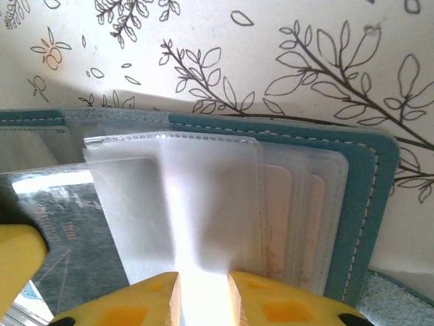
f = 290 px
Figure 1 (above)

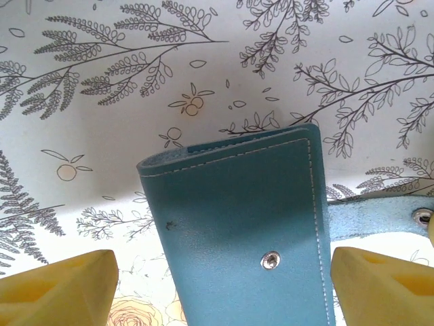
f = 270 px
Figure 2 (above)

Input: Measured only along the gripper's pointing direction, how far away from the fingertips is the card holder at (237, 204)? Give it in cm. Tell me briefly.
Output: Still 1.5 centimetres.
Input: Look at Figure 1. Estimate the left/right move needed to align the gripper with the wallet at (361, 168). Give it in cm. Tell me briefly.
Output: 3.6 centimetres to the right.
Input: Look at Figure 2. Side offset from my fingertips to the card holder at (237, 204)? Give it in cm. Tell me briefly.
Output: 0.5 centimetres to the right, roughly.
